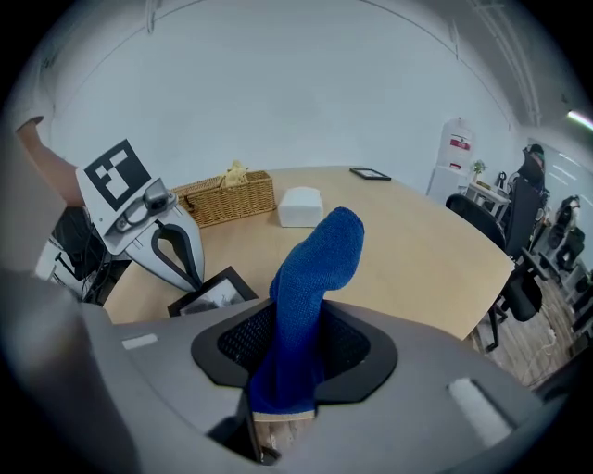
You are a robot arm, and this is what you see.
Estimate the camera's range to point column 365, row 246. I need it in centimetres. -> 23.8 centimetres
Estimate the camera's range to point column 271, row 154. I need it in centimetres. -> 80.0 centimetres
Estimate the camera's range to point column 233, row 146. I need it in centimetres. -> 73.9 centimetres
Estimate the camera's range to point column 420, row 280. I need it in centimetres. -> 16.6 centimetres
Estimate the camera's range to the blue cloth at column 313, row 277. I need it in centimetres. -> 9.0 centimetres
